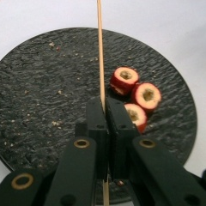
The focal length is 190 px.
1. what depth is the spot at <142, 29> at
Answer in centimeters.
~31.0 cm
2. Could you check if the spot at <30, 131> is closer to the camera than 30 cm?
Yes
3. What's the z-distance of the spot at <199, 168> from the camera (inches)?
~7.3 in
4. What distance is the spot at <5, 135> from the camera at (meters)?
~0.146 m
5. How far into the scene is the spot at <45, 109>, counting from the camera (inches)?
~7.0 in
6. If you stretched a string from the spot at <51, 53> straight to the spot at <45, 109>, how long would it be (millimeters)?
~77 mm
